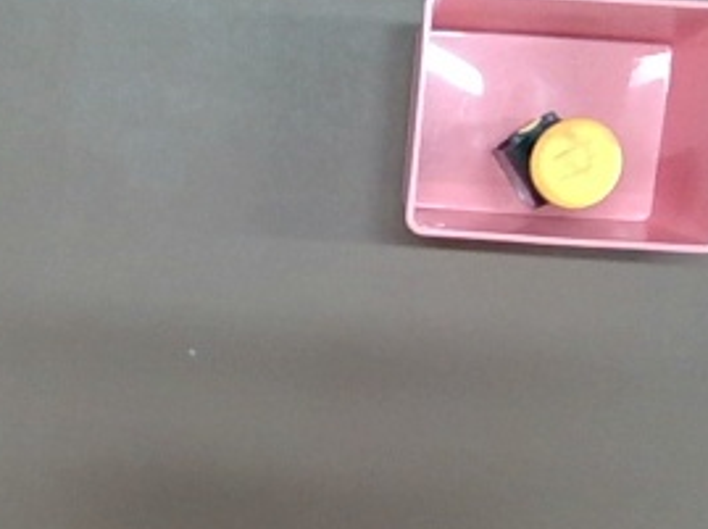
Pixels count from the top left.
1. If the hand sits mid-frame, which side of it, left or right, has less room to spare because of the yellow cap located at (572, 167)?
Right.
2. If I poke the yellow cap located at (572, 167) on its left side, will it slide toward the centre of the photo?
No.
